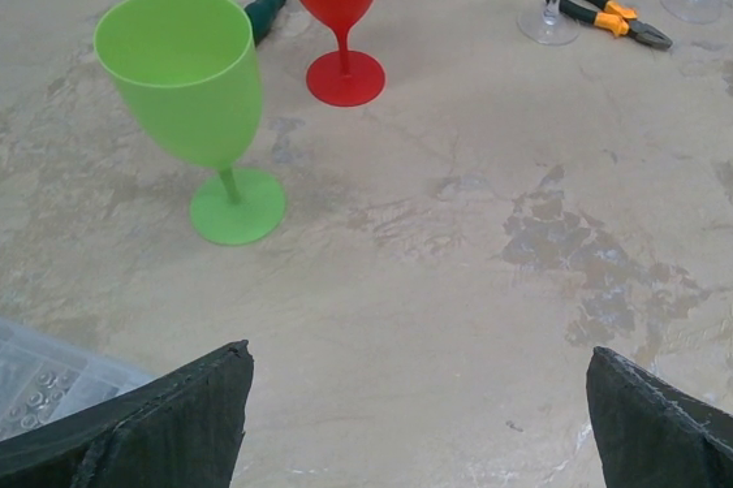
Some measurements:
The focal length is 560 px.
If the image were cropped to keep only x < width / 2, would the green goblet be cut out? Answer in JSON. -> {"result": "no"}
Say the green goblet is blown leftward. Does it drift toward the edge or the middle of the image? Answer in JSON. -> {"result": "the edge"}
